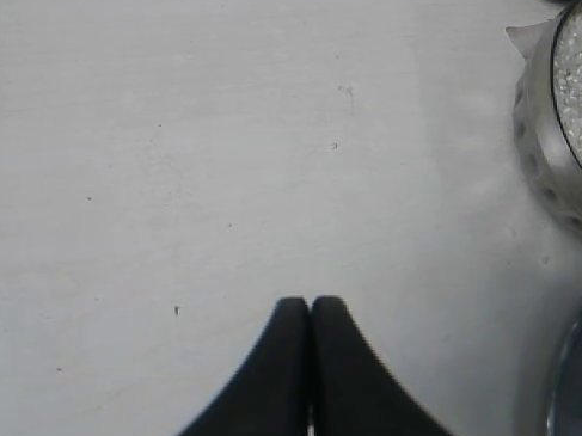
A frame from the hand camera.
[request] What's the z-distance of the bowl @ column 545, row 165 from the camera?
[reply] About 10.7 in.
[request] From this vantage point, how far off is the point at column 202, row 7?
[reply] About 11.9 in.
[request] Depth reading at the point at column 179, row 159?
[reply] About 10.9 in.
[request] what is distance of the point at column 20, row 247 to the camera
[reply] About 9.8 in.
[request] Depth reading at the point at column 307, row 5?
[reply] About 12.5 in.
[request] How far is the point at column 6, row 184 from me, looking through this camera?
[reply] About 10.0 in.
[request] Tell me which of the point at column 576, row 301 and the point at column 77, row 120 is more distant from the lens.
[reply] The point at column 576, row 301.
